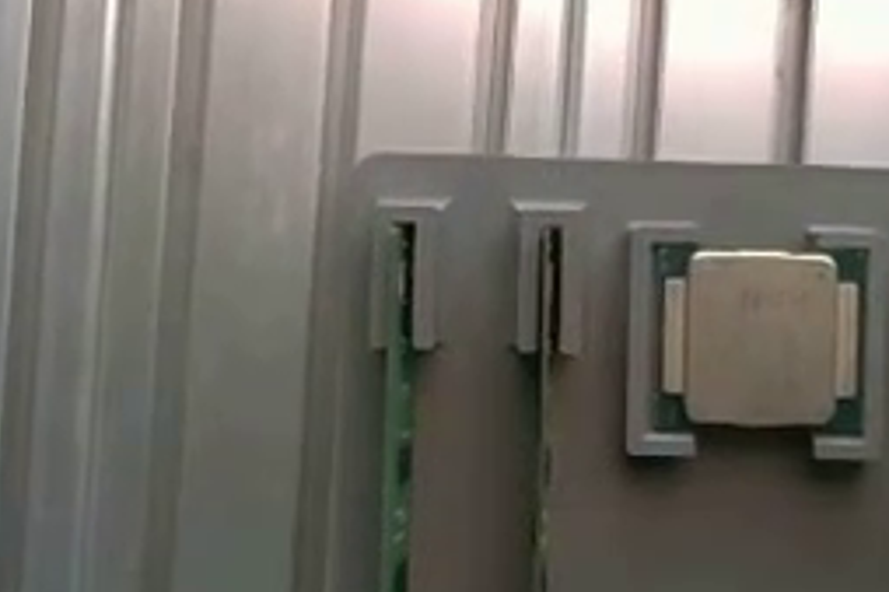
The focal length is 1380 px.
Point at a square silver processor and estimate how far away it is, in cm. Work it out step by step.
Location: (761, 345)
Edge pixels: (666, 338), (841, 338)
Size in pixels = 841 - 666 = 175 px
Physical size ≈ 4.4 cm
Distance from the camera = focal length * physical size / size in pixels = 1380 * 4.4 / 175 = 34.7 cm
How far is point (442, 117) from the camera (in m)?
0.368
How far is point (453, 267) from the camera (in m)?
0.360
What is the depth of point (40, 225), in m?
0.365
